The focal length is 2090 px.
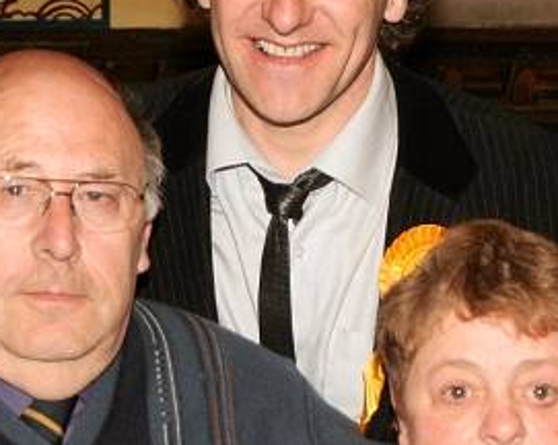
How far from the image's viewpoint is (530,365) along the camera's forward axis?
88.0 inches

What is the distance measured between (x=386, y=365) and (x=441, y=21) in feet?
9.61

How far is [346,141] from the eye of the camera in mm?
2814

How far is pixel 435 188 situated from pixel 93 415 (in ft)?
2.19

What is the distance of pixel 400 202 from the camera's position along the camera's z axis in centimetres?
279

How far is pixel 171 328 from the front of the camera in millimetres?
2544

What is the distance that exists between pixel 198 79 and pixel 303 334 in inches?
18.9

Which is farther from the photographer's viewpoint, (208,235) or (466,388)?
(208,235)

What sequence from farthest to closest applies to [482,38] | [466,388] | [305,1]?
[482,38], [305,1], [466,388]

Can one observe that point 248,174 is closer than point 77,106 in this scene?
No

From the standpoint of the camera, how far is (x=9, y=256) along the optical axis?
229cm

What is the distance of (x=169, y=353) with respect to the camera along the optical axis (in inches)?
98.5

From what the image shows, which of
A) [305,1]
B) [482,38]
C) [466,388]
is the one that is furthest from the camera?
[482,38]

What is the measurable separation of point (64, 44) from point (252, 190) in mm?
2245

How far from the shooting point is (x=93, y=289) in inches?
90.9

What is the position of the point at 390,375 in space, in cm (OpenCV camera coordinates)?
(13, 17, 235)

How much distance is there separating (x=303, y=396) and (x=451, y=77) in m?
2.41

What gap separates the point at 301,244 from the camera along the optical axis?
2818 mm

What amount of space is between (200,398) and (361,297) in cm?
40

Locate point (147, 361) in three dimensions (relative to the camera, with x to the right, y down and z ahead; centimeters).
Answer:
(-16, 16, 247)

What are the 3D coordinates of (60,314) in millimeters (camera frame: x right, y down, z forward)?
(-239, 100, 2280)

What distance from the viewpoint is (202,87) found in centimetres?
303

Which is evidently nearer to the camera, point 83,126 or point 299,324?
point 83,126
